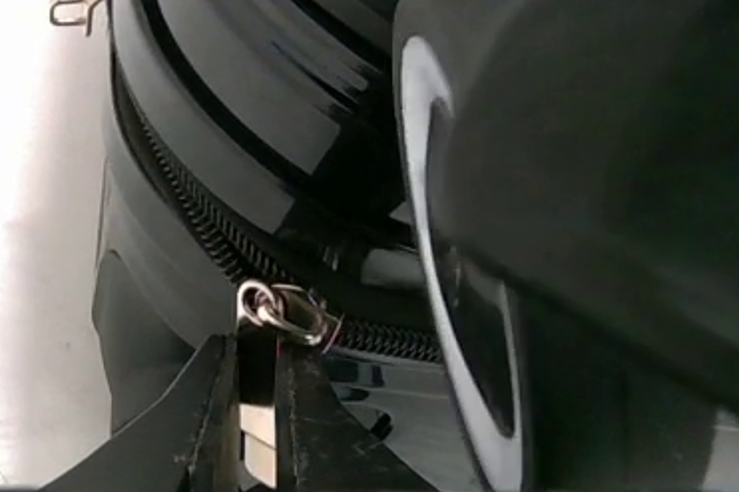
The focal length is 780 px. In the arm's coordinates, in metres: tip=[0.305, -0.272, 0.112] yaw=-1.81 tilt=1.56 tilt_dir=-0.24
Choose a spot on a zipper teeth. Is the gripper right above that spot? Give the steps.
Zipper teeth: pixel (180, 202)
Going straight down, the gripper lands at: (261, 347)
Offset right in the image ~ -0.019 m
Offset up in the image ~ 0.027 m
Image right, in the arm's axes = (cos(yaw), sin(yaw)) = (cos(-1.81), sin(-1.81)) = (-0.237, -0.972)
Image up, in the arm's axes = (-sin(yaw), cos(yaw)) = (0.972, -0.237)
Move = offset right * image right + offset up * image up = -0.019 * (-0.237, -0.972) + 0.027 * (0.972, -0.237) = (0.031, 0.012) m
New position = tip + move = (0.305, -0.272) + (0.031, 0.012) = (0.336, -0.260) m
Distance to move = sqrt(0.031**2 + 0.012**2) = 0.033 m
Lined up (within 0.02 m)? 0.033 >= 0.02, so no
